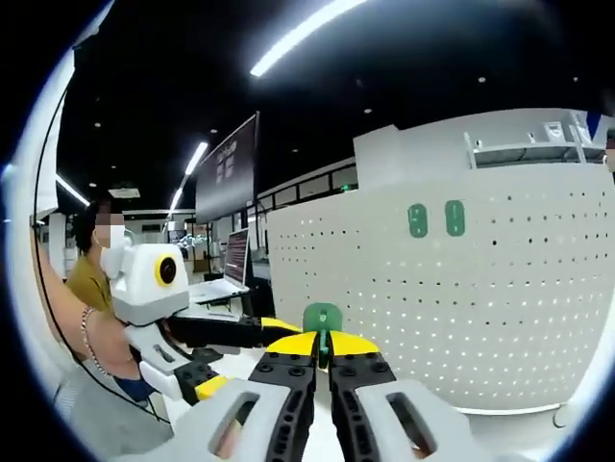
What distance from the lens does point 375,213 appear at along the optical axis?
29.6 centimetres

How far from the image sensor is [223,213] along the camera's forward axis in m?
0.748

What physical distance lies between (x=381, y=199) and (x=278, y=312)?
0.386m

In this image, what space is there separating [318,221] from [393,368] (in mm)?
299

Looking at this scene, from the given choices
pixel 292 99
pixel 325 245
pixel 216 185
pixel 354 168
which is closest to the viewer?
pixel 325 245

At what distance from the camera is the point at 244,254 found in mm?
787

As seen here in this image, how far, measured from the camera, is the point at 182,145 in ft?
8.368

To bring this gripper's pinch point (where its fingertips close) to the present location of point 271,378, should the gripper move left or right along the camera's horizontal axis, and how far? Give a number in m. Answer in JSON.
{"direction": "left", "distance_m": 0.028}

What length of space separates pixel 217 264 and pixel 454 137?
4.638 m

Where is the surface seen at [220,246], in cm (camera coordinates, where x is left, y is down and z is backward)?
(199.0, 20.8, -377.3)

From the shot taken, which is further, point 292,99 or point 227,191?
point 292,99

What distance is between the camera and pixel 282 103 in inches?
85.84

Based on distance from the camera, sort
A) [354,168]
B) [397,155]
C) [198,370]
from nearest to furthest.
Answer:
[198,370] < [397,155] < [354,168]

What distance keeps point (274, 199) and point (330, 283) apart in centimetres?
507.7

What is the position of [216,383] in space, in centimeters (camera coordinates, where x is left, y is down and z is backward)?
(5.8, 8.3, -8.1)

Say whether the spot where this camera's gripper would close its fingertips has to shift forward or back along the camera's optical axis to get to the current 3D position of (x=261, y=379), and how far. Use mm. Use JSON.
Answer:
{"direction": "back", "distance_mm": 72}

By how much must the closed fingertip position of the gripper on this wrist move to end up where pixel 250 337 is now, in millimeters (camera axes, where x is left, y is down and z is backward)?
(76, 40, -40)

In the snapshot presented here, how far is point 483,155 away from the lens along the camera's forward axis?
147.9 cm

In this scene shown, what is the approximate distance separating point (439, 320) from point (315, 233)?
0.263 m

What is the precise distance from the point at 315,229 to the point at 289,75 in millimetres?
2234

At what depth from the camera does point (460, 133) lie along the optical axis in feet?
6.427

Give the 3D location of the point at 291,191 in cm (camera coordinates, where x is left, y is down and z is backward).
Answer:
(66.2, -110.3, -482.4)

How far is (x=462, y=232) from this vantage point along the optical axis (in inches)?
8.15

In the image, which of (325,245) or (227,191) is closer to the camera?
(325,245)

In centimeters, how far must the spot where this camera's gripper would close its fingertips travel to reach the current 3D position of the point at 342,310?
23.7

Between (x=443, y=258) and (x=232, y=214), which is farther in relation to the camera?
(x=232, y=214)

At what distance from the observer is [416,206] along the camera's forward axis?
25.0cm
